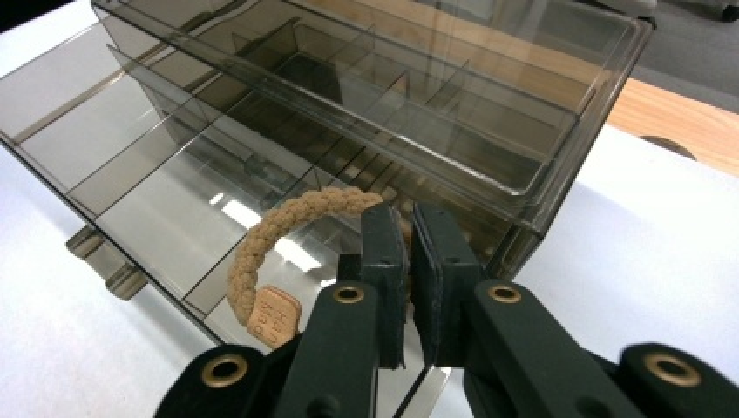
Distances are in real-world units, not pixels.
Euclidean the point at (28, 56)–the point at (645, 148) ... 52.6 centimetres.
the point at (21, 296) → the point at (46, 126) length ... 10.1 centimetres.
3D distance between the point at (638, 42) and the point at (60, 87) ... 27.0 centimetres.
